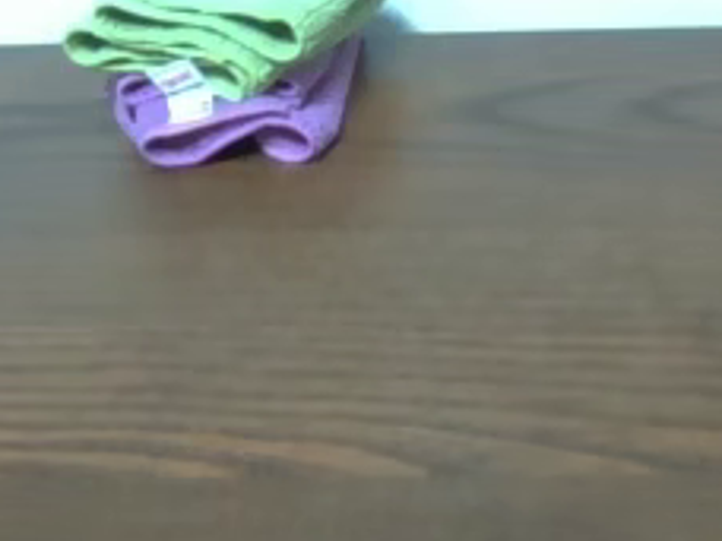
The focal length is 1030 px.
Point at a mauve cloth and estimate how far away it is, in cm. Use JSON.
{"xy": [289, 118], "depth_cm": 46.2}
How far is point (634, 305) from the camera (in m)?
0.389
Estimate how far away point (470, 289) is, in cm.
40.0
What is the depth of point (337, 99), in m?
0.491
